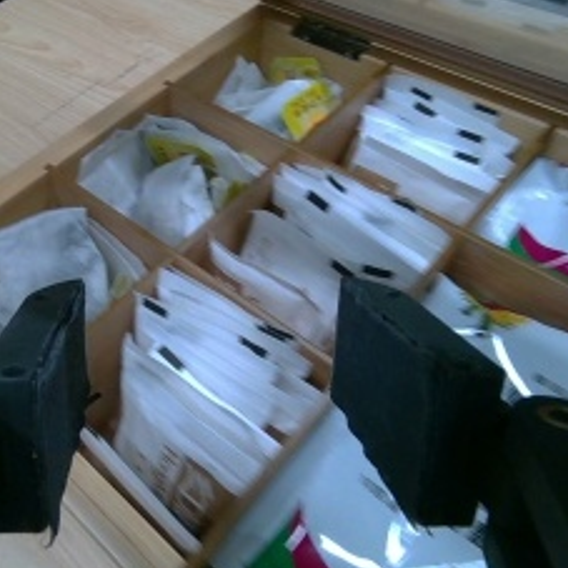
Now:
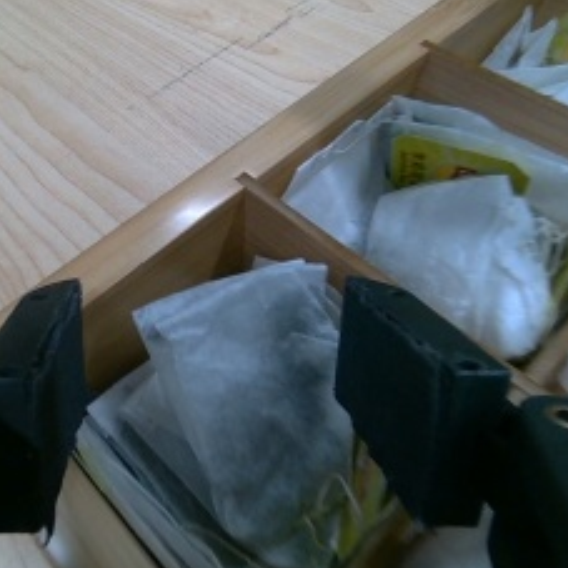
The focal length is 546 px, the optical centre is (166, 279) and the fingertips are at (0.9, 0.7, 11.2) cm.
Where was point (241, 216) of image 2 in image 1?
[52, 190]
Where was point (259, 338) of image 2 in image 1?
[49, 248]
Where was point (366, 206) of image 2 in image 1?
[139, 181]
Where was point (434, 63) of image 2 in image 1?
[174, 94]
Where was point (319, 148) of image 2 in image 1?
[94, 147]
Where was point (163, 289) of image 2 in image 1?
out of view
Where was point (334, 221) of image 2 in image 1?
[119, 192]
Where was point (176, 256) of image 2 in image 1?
[9, 211]
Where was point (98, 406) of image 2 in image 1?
out of view
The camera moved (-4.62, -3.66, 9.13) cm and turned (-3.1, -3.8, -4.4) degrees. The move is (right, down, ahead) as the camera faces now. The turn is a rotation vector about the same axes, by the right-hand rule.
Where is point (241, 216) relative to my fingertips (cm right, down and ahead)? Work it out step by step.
In image 1: (52, 190)
Lens distortion: small
Without the rotation = (52, 190) rotated by (3.1, 3.8, 4.4) degrees = (97, 153)
Parallax in x = 97 − 241 = -144 px
Pixels from centre = 97 − 166 = -69 px
Depth = (focal length × move right − pixels from centre × move ahead) ÷ parallax = (546 × (-4.62) − (-69) × 9.13) ÷ (-144) = (-2522.52 − (-629.97)) ÷ (-144) = -1892.55 ÷ (-144) = 13.1 cm
Right of the camera = (x − centre x) × depth ÷ focal length = (241 − 166) × 13.1 ÷ 546 = 1.8 cm
Down from the camera = (y − centre y) × depth ÷ focal length = (216 − 279) × 13.1 ÷ 546 = -1.5 cm
From the fingertips = (right, down, depth) − fingertips = (1.8, -1.5, 13.1) − (0.9, 0.7, 11.2) = (0.9, -2.2, 1.9) cm
Would the fingertips close on that exact spot? no
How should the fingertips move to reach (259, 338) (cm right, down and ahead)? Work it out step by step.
In image 1: (49, 248)
Lens distortion: small
Without the rotation = (49, 248) rotated by (3.1, 3.8, 4.4) degrees = (90, 211)
Parallax in x = 90 − 259 = -169 px
Pixels from centre = 90 − 166 = -76 px
Depth = (focal length × move right − pixels from centre × move ahead) ÷ parallax = (546 × (-4.62) − (-76) × 9.13) ÷ (-169) = (-2522.52 − (-693.88)) ÷ (-169) = -1828.64 ÷ (-169) = 10.8 cm
Right of the camera = (x − centre x) × depth ÷ focal length = (259 − 166) × 10.8 ÷ 546 = 1.8 cm
Down from the camera = (y − centre y) × depth ÷ focal length = (338 − 279) × 10.8 ÷ 546 = 1.2 cm
From the fingertips = (right, down, depth) − fingertips = (1.8, 1.2, 10.8) − (0.9, 0.7, 11.2) = (0.9, 0.5, -0.4) cm
Would the fingertips close on that exact spot? yes
